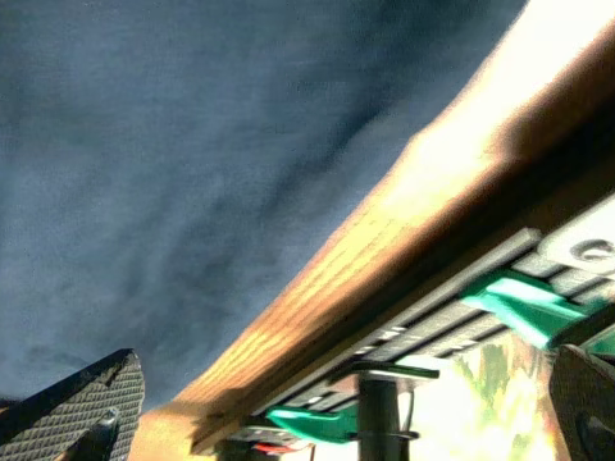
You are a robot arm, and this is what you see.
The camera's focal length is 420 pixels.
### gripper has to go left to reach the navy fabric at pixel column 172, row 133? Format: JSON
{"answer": true}

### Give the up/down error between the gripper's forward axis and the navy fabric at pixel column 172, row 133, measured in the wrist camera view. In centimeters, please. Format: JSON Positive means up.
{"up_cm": 4.9}

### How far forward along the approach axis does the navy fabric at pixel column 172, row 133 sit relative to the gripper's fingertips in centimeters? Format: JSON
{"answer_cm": 3.7}

